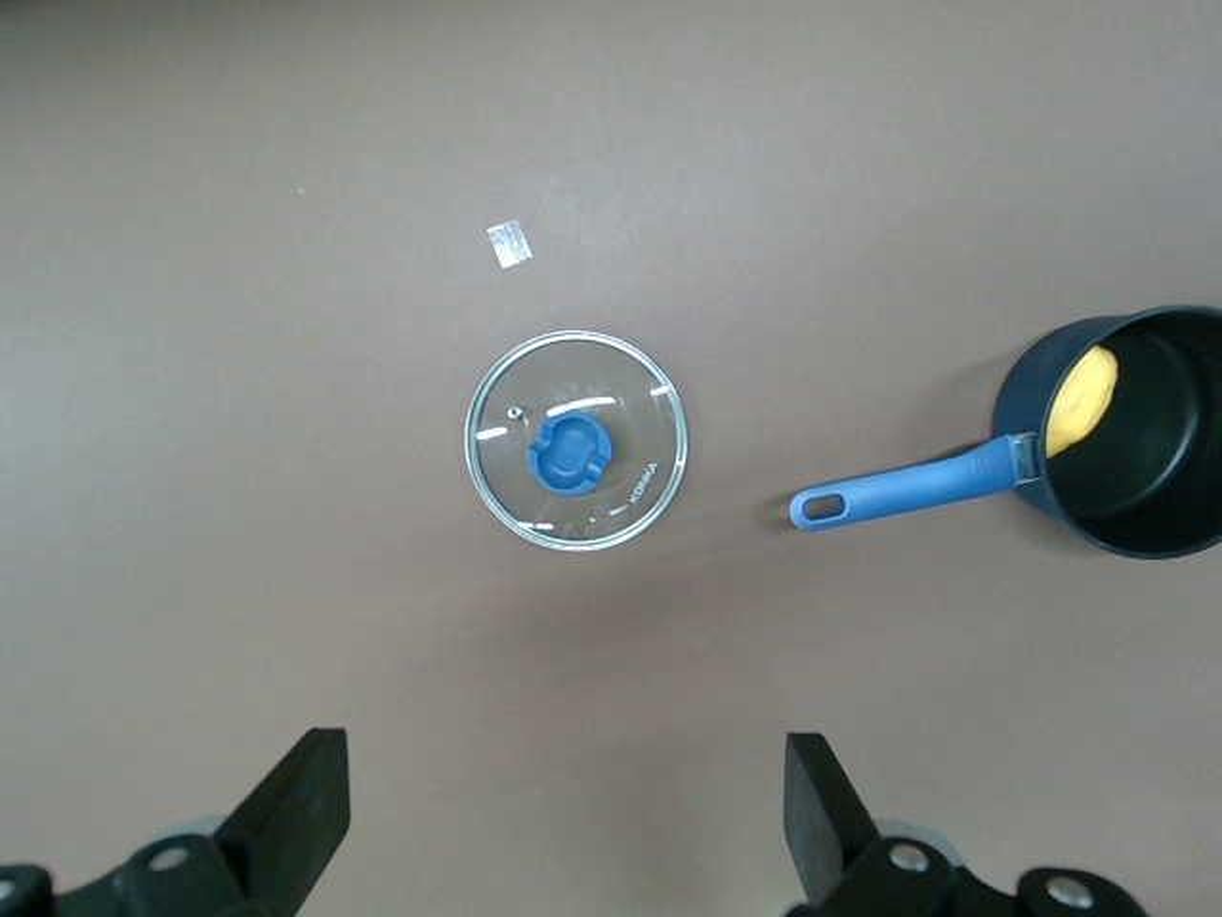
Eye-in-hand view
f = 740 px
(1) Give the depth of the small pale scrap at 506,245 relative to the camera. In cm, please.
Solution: 55.3cm.
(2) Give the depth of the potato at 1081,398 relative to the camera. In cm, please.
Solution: 52.5cm.
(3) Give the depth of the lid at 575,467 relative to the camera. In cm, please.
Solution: 53.0cm.
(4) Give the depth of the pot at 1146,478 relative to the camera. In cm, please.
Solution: 54.7cm.
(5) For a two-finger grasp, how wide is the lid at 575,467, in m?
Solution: About 0.172m, judging by the image.
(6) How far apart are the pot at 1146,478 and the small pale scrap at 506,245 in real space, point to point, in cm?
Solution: Around 50.8cm.
